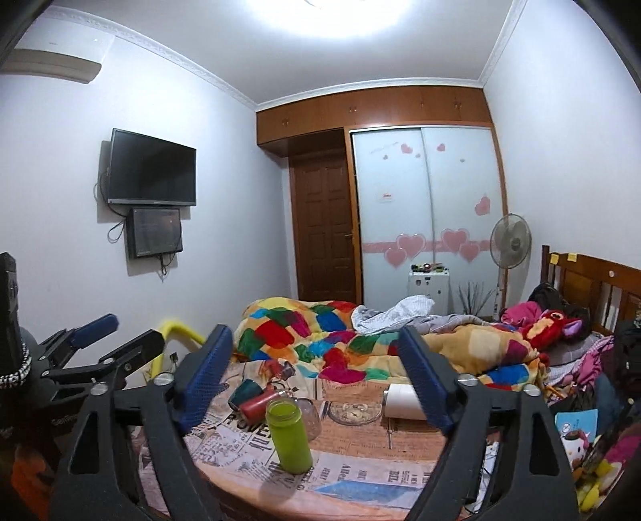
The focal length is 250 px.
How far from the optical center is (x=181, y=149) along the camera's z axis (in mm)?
1398

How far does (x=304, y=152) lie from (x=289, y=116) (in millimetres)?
627

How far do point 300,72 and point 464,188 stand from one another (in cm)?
187.8

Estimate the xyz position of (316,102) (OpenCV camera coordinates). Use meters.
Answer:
(0.040, -1.717, 2.218)

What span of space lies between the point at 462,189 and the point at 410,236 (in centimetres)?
69.8

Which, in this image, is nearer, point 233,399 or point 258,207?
point 233,399

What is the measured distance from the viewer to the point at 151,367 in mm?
1190

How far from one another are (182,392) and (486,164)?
262.8 centimetres

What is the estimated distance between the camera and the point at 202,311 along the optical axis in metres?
1.733

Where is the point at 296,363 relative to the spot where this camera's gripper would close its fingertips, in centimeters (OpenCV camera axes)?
(-6.4, 35.1, 79.8)

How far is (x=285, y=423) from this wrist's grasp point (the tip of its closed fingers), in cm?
29.2

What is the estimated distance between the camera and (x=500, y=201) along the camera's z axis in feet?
5.887

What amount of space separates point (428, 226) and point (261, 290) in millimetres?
1806

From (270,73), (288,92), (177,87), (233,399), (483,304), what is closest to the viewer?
(233,399)

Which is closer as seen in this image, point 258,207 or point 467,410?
point 467,410

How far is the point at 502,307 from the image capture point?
1747 mm

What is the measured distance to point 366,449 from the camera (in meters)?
0.401

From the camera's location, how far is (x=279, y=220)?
305.4 cm

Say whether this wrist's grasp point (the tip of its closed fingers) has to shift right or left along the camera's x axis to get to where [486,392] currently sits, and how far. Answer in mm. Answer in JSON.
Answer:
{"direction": "right", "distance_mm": 67}

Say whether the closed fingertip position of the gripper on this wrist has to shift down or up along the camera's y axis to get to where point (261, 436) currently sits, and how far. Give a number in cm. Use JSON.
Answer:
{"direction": "down", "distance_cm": 35.9}

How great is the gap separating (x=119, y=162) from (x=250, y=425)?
1.372 m

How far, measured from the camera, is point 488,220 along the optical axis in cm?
186.7

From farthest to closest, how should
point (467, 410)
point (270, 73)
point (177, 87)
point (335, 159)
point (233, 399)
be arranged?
point (335, 159) → point (270, 73) → point (177, 87) → point (233, 399) → point (467, 410)

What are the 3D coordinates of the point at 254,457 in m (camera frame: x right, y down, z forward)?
(-0.123, 0.405, 0.398)

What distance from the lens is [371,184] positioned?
2.229 metres

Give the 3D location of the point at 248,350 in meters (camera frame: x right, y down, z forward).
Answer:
(-0.274, 0.362, 0.992)

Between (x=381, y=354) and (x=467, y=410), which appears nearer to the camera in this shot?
(x=467, y=410)
